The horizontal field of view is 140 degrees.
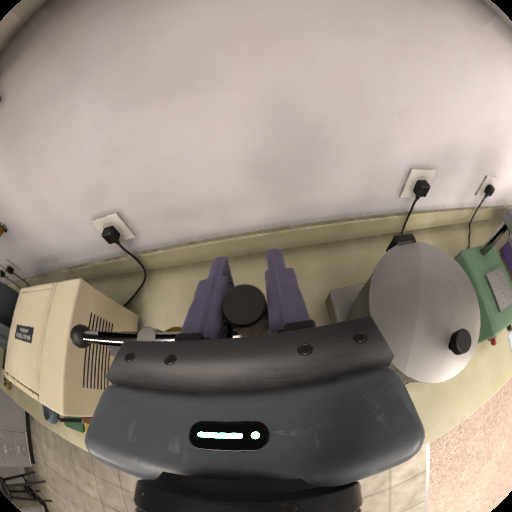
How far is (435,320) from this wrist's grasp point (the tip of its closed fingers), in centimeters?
23.2

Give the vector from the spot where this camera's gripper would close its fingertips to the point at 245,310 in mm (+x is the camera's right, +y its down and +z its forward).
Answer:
(0, 15, -60)

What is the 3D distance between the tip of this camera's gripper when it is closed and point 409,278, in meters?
0.211

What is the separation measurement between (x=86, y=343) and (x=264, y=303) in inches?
8.05

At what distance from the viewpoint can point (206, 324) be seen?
87mm

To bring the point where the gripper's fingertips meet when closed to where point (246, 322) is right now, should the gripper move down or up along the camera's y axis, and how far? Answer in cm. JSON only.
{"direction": "down", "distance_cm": 2.0}

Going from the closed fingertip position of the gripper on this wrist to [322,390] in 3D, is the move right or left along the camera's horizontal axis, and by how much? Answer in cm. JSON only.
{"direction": "right", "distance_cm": 2.1}

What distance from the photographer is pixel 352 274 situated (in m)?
0.450

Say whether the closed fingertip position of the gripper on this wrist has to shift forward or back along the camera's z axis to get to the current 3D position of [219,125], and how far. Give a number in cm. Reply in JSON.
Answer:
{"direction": "forward", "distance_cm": 10.6}

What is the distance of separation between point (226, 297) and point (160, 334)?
0.312 feet

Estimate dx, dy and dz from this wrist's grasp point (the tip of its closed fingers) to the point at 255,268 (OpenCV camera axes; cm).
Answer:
(0.4, 2.0, 33.9)

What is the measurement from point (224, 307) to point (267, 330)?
1.35 inches

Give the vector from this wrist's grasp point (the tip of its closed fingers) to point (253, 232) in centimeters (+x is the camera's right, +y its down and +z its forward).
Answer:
(-0.1, -6.2, 30.8)

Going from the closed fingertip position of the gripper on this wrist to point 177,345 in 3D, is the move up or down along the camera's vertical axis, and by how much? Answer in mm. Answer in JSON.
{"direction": "down", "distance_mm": 21}

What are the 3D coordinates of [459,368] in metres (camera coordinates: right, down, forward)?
(0.255, 0.141, 0.145)

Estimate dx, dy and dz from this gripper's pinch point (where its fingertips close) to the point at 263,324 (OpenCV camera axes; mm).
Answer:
(8, 24, -53)

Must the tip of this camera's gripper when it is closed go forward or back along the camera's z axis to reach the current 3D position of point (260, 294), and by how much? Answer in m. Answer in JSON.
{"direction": "back", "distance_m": 0.057}

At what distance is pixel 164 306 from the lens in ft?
1.525

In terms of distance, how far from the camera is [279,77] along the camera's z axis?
0.204m

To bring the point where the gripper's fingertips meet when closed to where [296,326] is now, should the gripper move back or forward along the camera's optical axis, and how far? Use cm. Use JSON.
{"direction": "back", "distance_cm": 7.7}
